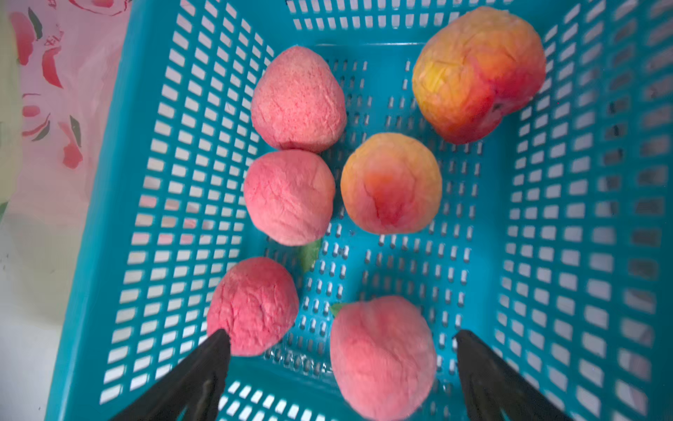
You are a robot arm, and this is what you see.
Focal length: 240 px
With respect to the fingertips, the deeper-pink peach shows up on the left side of the frame.
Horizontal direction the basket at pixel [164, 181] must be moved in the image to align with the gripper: right.
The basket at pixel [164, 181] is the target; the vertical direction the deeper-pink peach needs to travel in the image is up.
